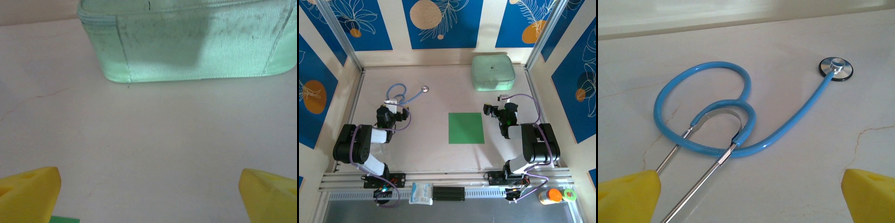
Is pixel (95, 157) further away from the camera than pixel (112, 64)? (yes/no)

No

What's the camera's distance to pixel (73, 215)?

Around 15.0 centimetres.

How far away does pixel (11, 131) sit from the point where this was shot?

Maybe 21.6 centimetres.

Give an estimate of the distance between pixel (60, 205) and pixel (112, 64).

~15.6 centimetres

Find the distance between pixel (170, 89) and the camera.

Around 22.3 centimetres.

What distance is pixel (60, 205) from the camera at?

Looks like 15.7 centimetres.

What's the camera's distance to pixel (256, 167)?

Somewhere near 15.4 centimetres.

